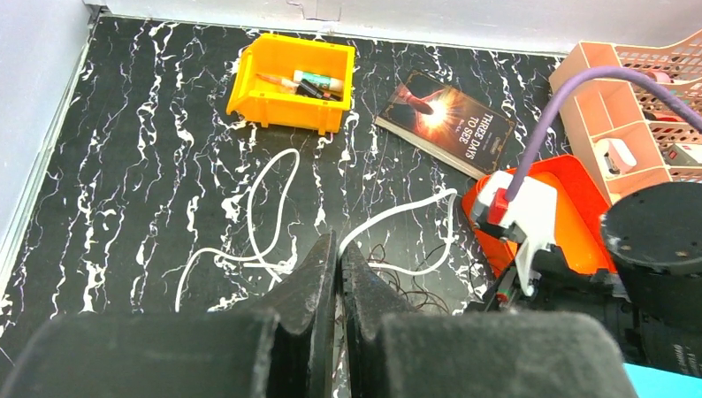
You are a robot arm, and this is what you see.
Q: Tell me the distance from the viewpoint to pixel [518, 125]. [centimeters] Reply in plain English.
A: Pixel [518, 125] lies at roughly 67.1 centimeters from the camera.
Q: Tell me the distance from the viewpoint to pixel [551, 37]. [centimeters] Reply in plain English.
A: Pixel [551, 37] lies at roughly 74.8 centimeters from the camera.
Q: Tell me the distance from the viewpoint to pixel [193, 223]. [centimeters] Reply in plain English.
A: Pixel [193, 223] lies at roughly 51.8 centimeters from the camera.
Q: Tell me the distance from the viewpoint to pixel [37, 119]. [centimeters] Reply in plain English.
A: Pixel [37, 119] lies at roughly 53.4 centimeters from the camera.
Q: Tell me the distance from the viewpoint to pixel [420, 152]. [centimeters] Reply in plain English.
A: Pixel [420, 152] lies at roughly 61.8 centimeters from the camera.
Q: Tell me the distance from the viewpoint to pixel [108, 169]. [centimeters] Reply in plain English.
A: Pixel [108, 169] lies at roughly 53.1 centimeters from the camera.
